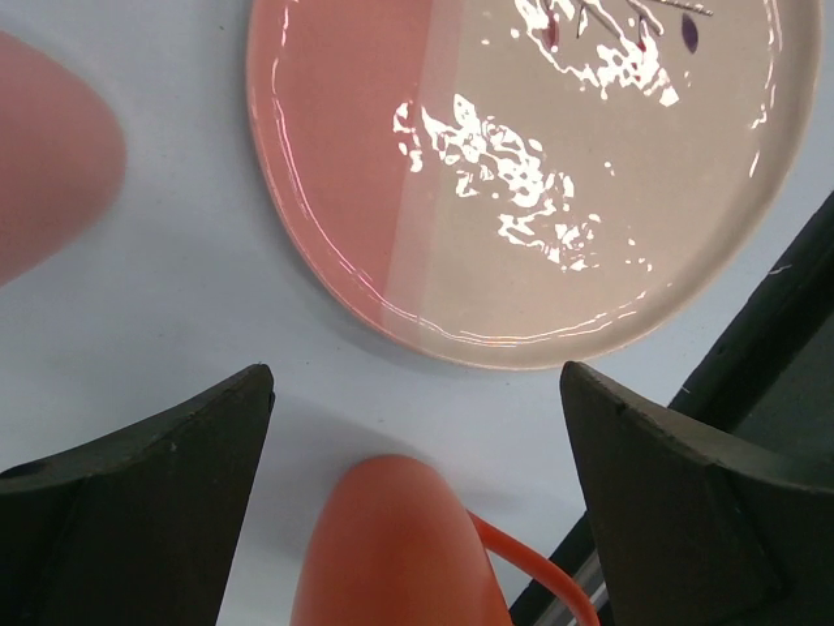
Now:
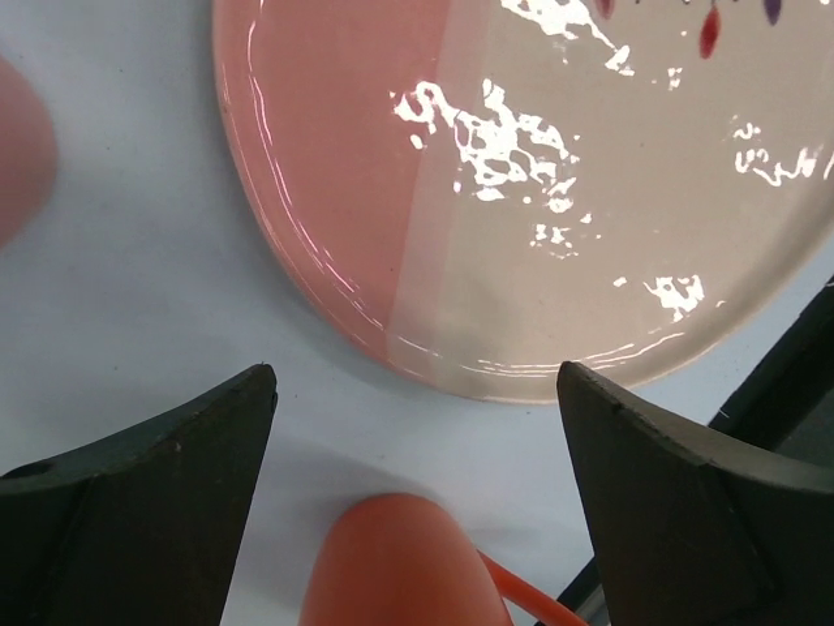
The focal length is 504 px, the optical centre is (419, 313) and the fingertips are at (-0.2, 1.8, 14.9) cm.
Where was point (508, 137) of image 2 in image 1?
[478, 143]
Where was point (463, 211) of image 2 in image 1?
[442, 206]
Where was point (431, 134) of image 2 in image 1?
[415, 143]
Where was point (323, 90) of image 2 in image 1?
[330, 109]
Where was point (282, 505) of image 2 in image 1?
[290, 464]
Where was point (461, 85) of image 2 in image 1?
[438, 102]
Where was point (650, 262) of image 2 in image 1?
[604, 249]
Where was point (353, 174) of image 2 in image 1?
[354, 174]
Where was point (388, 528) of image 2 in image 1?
[384, 493]
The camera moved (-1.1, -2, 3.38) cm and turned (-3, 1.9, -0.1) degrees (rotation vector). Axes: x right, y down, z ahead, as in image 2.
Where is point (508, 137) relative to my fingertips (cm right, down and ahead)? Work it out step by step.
Match in image 1: (478, 143)
Lens distortion: small
With the camera's turn undone = (478, 143) rotated by (3, -1.9, 0.1) degrees = (462, 114)
Disparity in x = 462 - 508 = -46 px
Pixels from centre = 462 - 419 = 43 px
Depth = (focal length * move right - pixels from centre * move ahead) / disparity = (504 * (-1.1) - 43 * 3.38) / (-46) = (-554.4 - 145.34) / (-46) = -699.74 / (-46) = 15.2 cm
Right of the camera = (x - centre x) * depth / focal length = (508 - 419) * 15.2 / 504 = 2.7 cm
Down from the camera = (y - centre y) * depth / focal length = (137 - 313) * 15.2 / 504 = -5.3 cm
From the fingertips = (right, down, depth) - fingertips = (2.7, -5.3, 15.2) - (-0.2, 1.8, 14.9) = (2.9, -7.1, 0.3) cm
If I closed now, would that point be between the fingertips? no
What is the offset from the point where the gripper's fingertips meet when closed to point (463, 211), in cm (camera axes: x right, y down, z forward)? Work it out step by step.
Match in image 1: (442, 206)
Lens distortion: small
With the camera's turn undone = (442, 206) rotated by (3, -1.9, 0.1) degrees = (426, 178)
Disparity in x = 426 - 463 = -37 px
Pixels from centre = 426 - 419 = 7 px
Depth = (focal length * move right - pixels from centre * move ahead) / disparity = (504 * (-1.1) - 7 * 3.38) / (-37) = (-554.4 - 23.66) / (-37) = -578.06 / (-37) = 15.6 cm
Right of the camera = (x - centre x) * depth / focal length = (463 - 419) * 15.6 / 504 = 1.4 cm
Down from the camera = (y - centre y) * depth / focal length = (211 - 313) * 15.6 / 504 = -3.2 cm
From the fingertips = (right, down, depth) - fingertips = (1.4, -3.2, 15.6) - (-0.2, 1.8, 14.9) = (1.6, -5.0, 0.7) cm
If I closed now, would that point be between the fingertips? no
